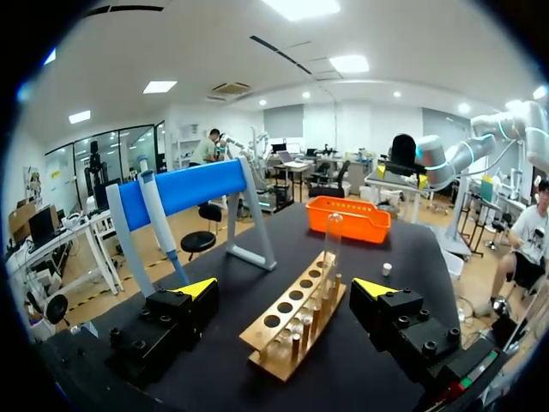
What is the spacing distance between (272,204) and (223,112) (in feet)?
12.837

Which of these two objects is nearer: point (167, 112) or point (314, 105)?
point (167, 112)

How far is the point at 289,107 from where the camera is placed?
5347 millimetres

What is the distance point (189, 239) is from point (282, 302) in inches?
55.40

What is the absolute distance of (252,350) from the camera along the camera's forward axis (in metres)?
0.236

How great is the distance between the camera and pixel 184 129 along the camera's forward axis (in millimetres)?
3852

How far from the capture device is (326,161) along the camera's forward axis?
12.403ft

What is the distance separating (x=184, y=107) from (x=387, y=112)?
5.489 m

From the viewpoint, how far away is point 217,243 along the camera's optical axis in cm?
207.4

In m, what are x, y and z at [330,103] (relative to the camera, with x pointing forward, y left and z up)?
(4.644, -1.416, 3.372)

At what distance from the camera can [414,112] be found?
3.454 metres

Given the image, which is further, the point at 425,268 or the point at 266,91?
the point at 266,91

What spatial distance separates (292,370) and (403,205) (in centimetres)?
367.5

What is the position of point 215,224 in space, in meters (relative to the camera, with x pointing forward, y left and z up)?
(2.635, 1.032, -0.144)

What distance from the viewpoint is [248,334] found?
0.189 metres

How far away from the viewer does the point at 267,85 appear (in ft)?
11.459

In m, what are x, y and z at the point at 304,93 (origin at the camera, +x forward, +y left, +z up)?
(4.015, -0.532, 3.181)

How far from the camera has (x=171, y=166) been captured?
13.293 feet

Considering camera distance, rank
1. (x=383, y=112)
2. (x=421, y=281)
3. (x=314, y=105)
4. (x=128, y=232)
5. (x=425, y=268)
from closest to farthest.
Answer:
(x=128, y=232) → (x=421, y=281) → (x=425, y=268) → (x=383, y=112) → (x=314, y=105)

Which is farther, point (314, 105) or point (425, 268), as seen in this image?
point (314, 105)

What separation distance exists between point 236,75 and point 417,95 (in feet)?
13.135

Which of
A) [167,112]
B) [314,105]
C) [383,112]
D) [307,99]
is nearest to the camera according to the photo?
[167,112]

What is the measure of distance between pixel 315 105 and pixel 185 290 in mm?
6029
